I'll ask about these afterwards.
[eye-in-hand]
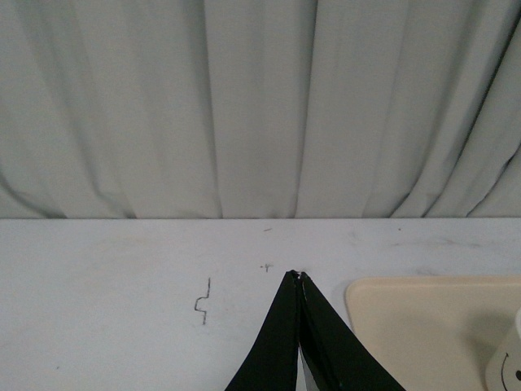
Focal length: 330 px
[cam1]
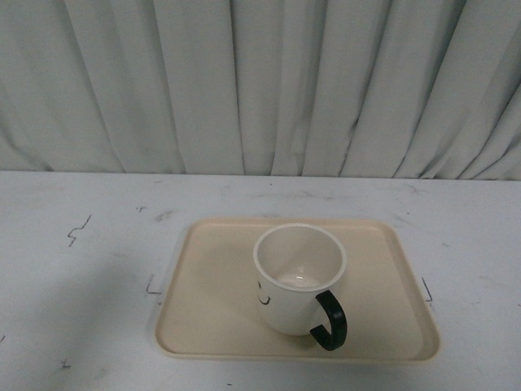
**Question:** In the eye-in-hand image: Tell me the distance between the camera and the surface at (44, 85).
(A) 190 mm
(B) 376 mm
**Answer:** B

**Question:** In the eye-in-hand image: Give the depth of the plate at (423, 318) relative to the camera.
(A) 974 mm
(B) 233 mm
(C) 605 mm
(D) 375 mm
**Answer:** D

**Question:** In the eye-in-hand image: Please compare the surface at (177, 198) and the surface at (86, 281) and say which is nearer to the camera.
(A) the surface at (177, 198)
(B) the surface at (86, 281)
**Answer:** B

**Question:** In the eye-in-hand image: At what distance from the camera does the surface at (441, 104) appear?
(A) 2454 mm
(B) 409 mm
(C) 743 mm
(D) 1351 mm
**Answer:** B

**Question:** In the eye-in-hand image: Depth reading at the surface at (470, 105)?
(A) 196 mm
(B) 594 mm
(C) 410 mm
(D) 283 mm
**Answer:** C

